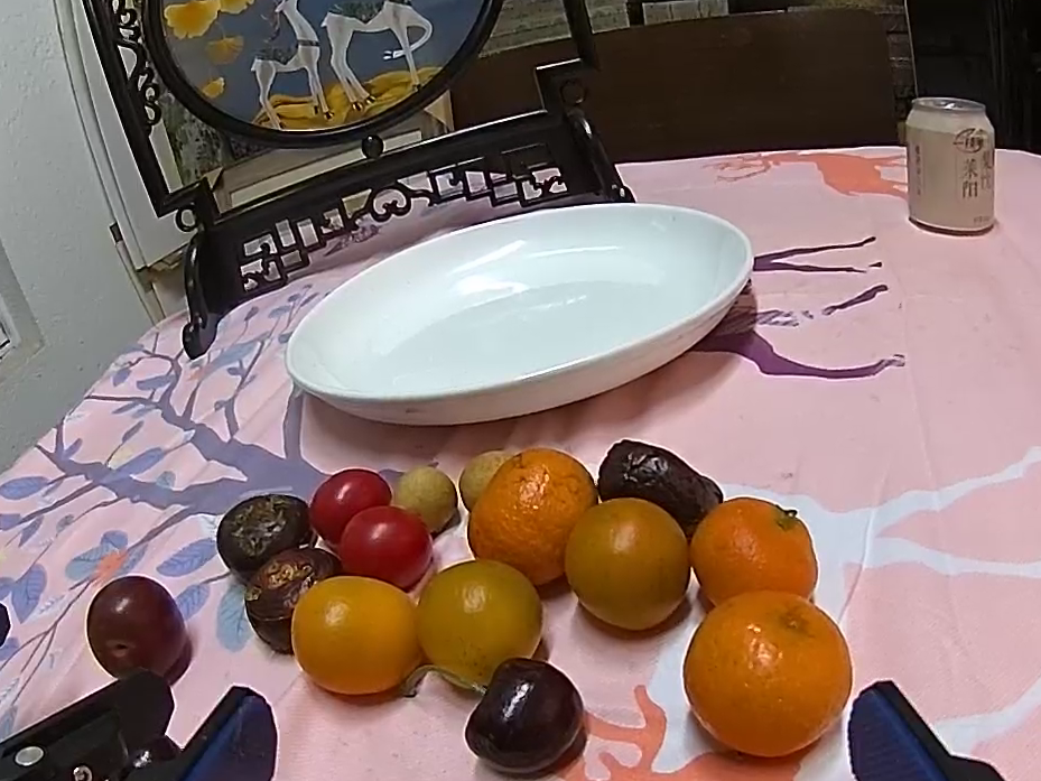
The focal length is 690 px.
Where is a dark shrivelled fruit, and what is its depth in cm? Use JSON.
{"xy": [522, 726], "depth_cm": 16.1}
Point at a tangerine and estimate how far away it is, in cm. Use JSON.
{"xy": [753, 545], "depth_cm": 18.0}
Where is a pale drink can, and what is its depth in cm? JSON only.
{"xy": [946, 130], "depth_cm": 35.3}
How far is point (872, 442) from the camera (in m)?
0.245
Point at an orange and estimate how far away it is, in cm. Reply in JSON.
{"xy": [765, 671], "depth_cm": 14.6}
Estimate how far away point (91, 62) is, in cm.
97.5
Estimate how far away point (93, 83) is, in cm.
100.7
